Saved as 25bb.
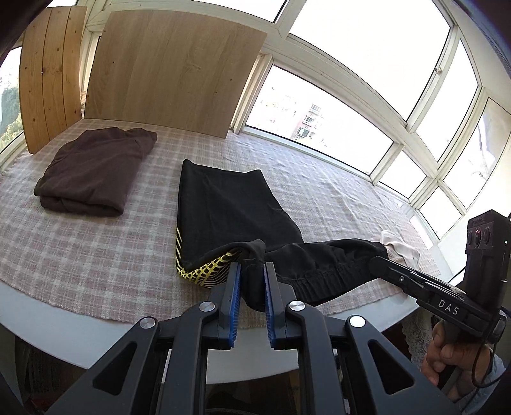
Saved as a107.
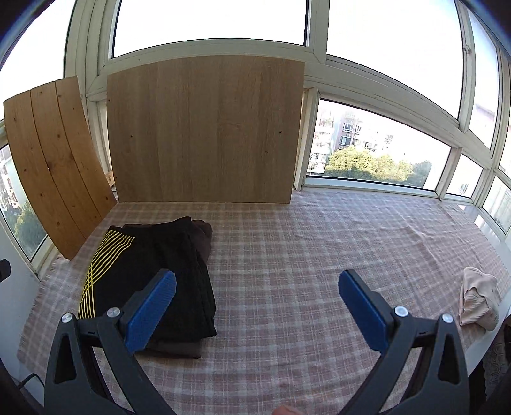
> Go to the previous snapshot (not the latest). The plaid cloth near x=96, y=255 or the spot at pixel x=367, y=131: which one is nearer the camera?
The plaid cloth near x=96, y=255
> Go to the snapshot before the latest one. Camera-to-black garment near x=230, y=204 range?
38.8 centimetres
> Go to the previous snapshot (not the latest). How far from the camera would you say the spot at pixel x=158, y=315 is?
21.3 centimetres
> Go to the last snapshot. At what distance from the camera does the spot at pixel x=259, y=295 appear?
33.5 centimetres
